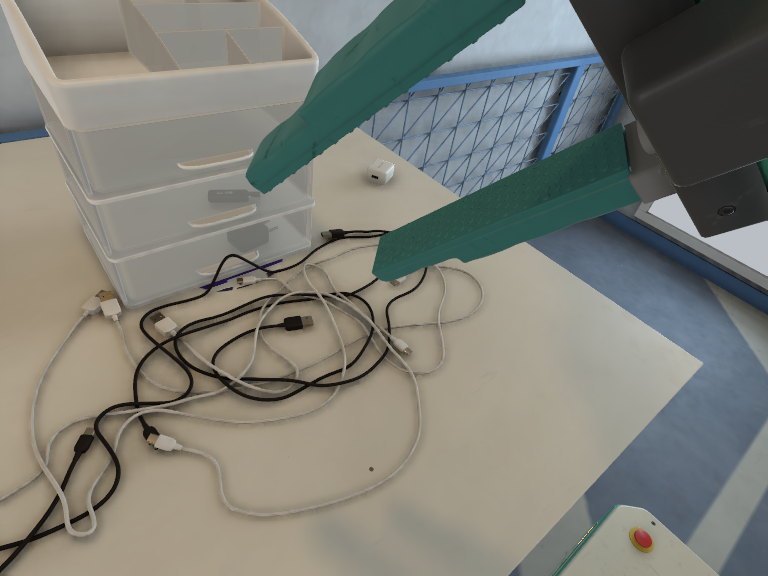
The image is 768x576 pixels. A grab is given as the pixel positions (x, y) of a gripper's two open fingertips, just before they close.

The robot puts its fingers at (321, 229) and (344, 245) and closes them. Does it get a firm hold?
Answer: Yes

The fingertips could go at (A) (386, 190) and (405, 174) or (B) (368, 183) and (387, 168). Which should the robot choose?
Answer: B

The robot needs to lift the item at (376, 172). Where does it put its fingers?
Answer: [[364, 171], [395, 181]]

